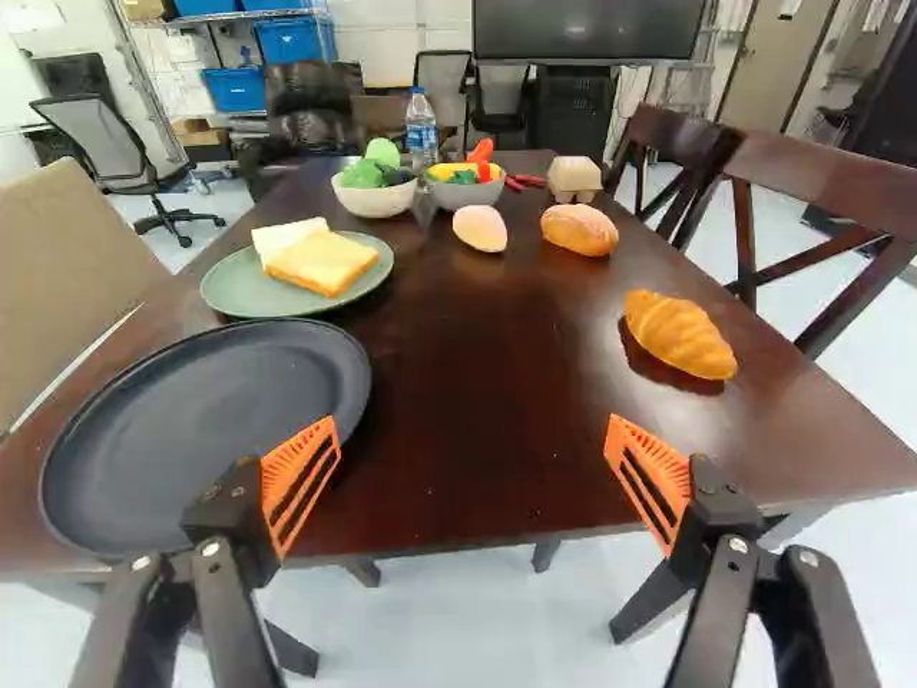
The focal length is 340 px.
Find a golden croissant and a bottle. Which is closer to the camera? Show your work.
Golden croissant: pixel (677, 337), depth ≈ 34.0 cm
Bottle: pixel (420, 129), depth ≈ 65.3 cm
Comparison: 34.0 < 65.3
Answer: golden croissant
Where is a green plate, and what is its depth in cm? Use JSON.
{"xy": [231, 288], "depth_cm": 43.6}
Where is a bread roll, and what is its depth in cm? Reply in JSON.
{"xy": [579, 228], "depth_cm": 52.4}
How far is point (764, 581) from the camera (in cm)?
10.0
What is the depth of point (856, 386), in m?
1.264
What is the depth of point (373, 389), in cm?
32.4
